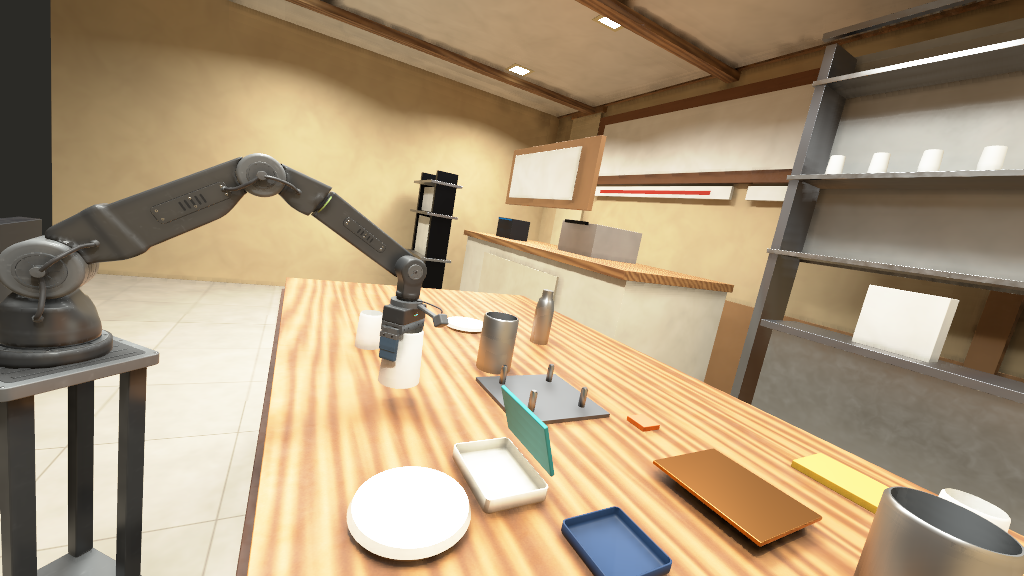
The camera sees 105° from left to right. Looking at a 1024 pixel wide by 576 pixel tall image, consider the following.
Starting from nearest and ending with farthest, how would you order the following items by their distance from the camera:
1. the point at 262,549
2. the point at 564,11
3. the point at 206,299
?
the point at 262,549
the point at 564,11
the point at 206,299

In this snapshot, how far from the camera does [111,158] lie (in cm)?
396.4

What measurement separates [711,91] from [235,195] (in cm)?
442.7

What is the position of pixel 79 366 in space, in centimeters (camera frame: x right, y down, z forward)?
(-65.6, 11.9, 59.9)

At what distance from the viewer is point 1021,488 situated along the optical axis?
1536 millimetres

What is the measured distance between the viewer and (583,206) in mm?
2745

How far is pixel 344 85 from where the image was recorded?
475.7 centimetres

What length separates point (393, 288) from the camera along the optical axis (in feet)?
7.138

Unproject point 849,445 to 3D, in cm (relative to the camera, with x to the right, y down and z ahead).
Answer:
(171.4, 80.0, 200.7)

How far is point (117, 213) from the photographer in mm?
612

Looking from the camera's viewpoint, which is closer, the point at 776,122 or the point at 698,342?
the point at 698,342

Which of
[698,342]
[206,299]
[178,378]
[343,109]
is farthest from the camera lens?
[343,109]

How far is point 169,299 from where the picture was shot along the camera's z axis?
3710mm

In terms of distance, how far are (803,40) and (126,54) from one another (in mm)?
6071

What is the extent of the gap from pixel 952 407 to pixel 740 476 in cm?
170.8

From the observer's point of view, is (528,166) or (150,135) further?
(150,135)

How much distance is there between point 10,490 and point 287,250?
15.845 feet

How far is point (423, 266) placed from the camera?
859mm

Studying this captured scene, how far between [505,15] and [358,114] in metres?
2.357

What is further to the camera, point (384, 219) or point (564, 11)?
point (384, 219)

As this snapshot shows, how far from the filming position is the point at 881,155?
2.292 metres

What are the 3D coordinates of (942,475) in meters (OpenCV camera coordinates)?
(1.874, 0.816, 1.720)

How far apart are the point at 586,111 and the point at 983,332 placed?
440.2 centimetres
